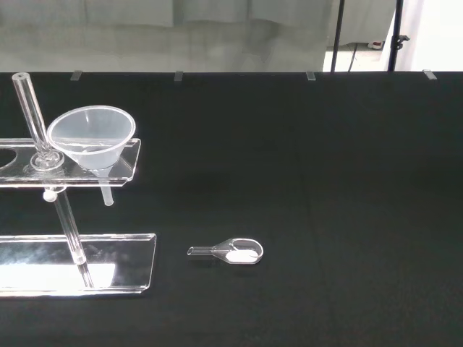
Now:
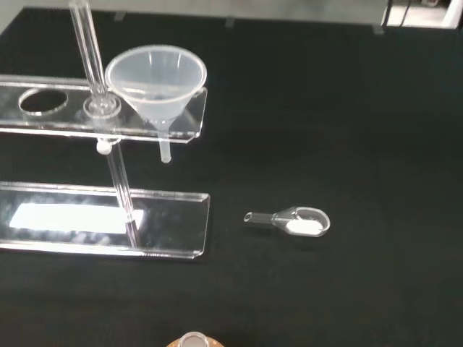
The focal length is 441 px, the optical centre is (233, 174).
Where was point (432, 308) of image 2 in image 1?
[354, 319]
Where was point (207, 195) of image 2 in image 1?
[154, 234]
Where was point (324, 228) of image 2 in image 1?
[258, 255]
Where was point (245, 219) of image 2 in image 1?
[188, 253]
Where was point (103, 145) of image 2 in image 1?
[48, 194]
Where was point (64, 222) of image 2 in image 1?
[19, 269]
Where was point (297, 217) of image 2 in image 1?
[234, 248]
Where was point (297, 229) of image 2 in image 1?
[235, 258]
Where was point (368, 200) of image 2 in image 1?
[300, 228]
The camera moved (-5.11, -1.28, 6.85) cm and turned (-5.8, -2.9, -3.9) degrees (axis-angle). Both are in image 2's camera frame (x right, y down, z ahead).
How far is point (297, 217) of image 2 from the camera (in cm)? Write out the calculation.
Match in image 1: (234, 248)
Lens distortion: small
Corrected for the turn = (234, 248) rotated by (5.8, 2.9, 3.9) degrees = (253, 203)
Shift in x = 253 - 297 = -44 px
Pixels from centre = 253 - 233 = 20 px
Depth = (focal length * move right - pixels from centre * move ahead) / shift = (441 * (-5.11) - 20 * 6.85) / (-44) = (-2253.51 - 137) / (-44) = -2390.51 / (-44) = 54.3 cm
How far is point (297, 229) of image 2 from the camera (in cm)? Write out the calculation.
Match in image 1: (235, 258)
Lens distortion: small
Corrected for the turn = (235, 258) rotated by (5.8, 2.9, 3.9) degrees = (253, 213)
Shift in x = 253 - 297 = -44 px
Pixels from centre = 253 - 233 = 20 px
Depth = (focal length * move right - pixels from centre * move ahead) / shift = (441 * (-5.11) - 20 * 6.85) / (-44) = (-2253.51 - 137) / (-44) = -2390.51 / (-44) = 54.3 cm
